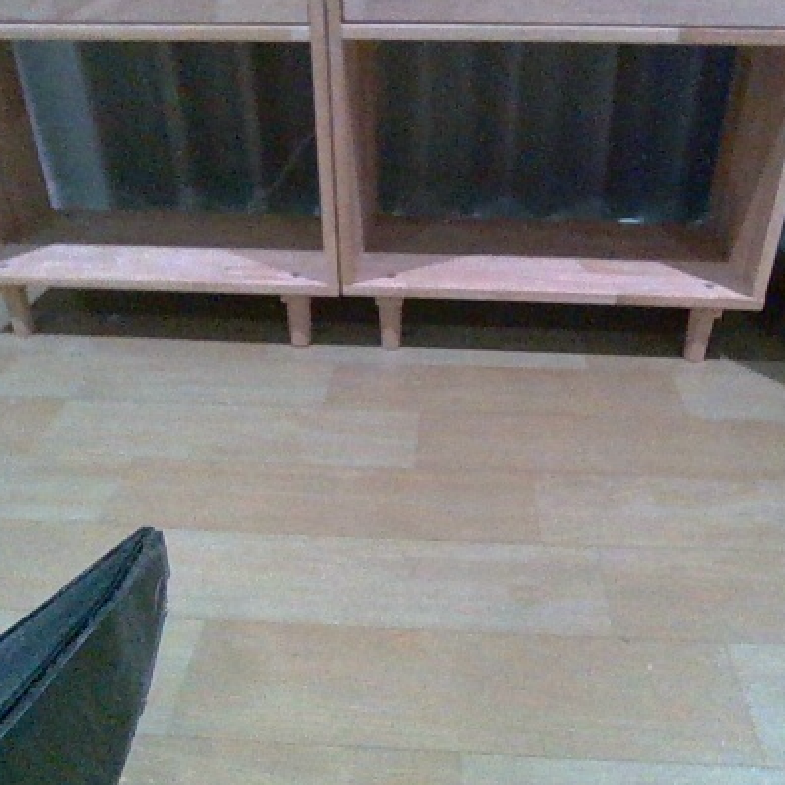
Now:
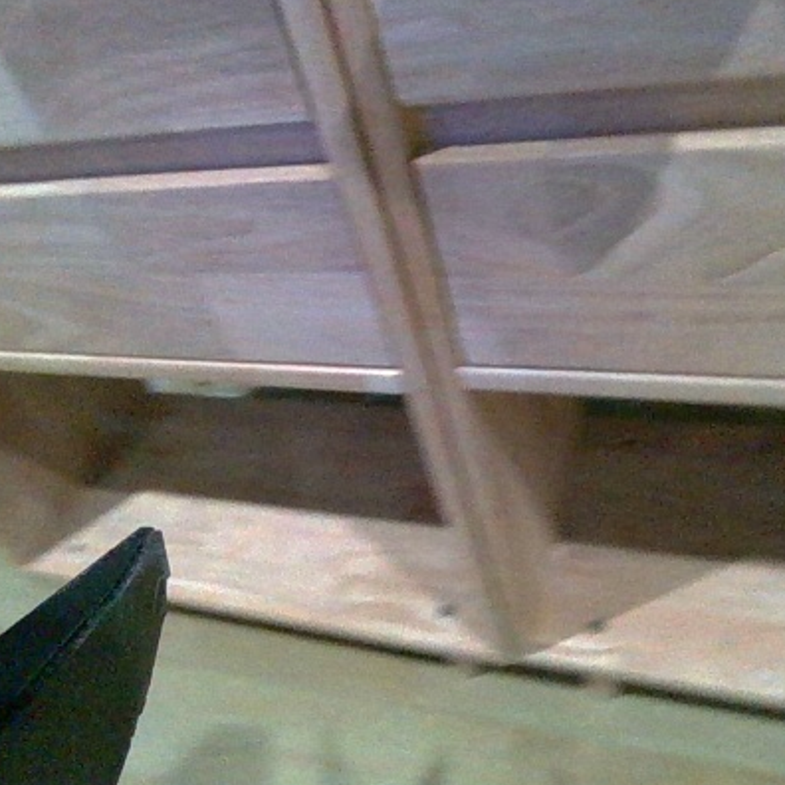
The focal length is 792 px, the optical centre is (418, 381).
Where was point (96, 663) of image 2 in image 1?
on the gripper
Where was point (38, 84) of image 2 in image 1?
out of view
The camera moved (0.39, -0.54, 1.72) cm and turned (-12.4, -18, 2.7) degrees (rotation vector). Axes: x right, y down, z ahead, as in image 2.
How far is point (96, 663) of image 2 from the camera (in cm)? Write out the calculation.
Match in image 1: it moves with the camera, so can't triangulate
Depth by eye ≈ 8.1 cm
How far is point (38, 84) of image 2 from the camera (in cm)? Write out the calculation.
Match in image 1: out of view, so can't triangulate
Depth by eye ≈ 39.1 cm
